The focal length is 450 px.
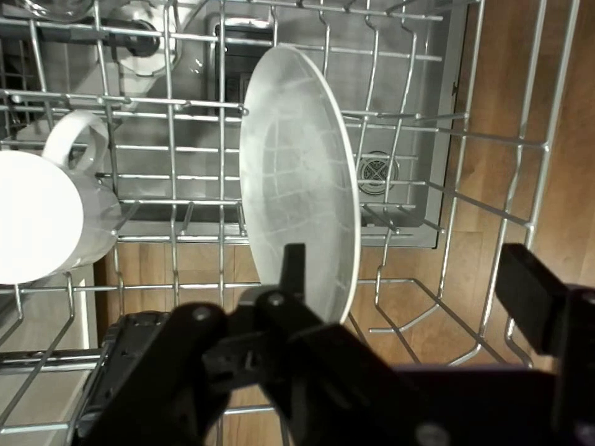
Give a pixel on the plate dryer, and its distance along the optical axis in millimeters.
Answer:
(544, 145), 276 millimeters

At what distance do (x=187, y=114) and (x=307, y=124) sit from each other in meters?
0.15

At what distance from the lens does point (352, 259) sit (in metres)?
0.24

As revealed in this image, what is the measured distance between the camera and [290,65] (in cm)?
28.1

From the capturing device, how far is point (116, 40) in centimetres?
35.3

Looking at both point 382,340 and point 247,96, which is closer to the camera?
point 247,96

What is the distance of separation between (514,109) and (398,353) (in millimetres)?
676

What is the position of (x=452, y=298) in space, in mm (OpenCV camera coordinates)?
(407, 198, 1175)

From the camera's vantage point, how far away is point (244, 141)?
376 mm

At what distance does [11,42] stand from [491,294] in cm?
41.9

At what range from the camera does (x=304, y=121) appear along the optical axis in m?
0.28

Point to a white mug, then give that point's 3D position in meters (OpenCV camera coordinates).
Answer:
[10,216], at (-0.176, -0.004, 0.291)

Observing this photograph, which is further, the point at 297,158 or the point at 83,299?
the point at 83,299

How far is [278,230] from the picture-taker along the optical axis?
1.148 ft

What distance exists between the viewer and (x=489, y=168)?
42.63 inches

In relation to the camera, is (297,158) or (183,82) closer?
(297,158)

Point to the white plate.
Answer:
(299, 173)

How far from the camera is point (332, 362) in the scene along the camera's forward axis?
88 mm

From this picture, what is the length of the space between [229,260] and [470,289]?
0.63m

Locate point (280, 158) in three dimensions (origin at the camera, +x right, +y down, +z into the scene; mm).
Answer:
(-12, -46, 326)
